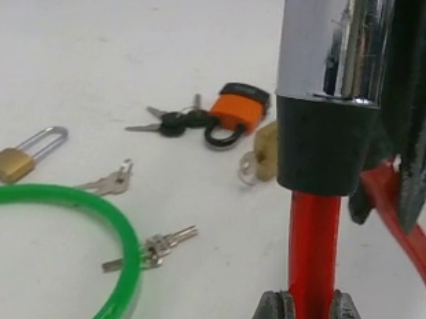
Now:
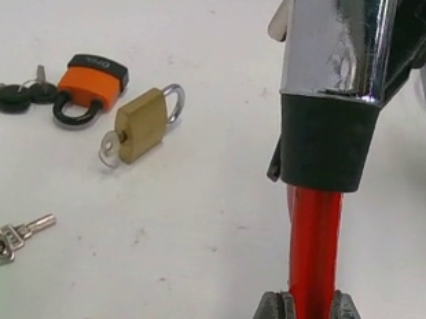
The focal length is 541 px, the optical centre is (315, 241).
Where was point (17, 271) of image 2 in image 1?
[162, 275]
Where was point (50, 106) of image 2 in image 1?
[202, 130]
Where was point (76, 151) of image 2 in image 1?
[220, 170]
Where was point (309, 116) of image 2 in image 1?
moved
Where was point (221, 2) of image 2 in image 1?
hidden
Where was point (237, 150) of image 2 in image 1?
hidden
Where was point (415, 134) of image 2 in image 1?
out of view
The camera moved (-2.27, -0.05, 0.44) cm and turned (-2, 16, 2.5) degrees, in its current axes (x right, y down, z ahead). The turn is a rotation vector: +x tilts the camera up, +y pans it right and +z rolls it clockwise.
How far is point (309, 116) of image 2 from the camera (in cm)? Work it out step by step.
In image 1: it moved, so can't triangulate
Depth: about 11.9 cm
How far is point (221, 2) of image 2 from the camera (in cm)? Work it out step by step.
In image 1: hidden, so can't triangulate
Depth: about 60.5 cm
